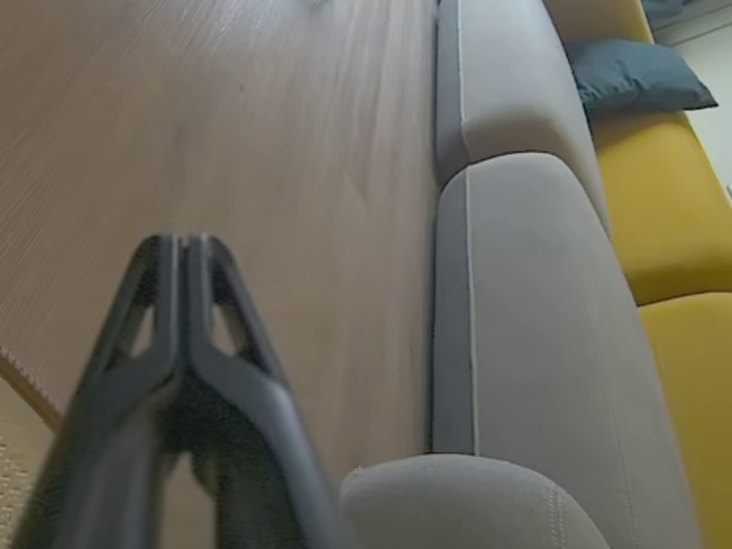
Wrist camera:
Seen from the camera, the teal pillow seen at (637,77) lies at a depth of 262 centimeters.
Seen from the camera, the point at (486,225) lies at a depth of 172 centimeters.
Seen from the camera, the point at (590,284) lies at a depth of 153 centimeters.
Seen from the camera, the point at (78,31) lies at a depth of 81 centimeters.
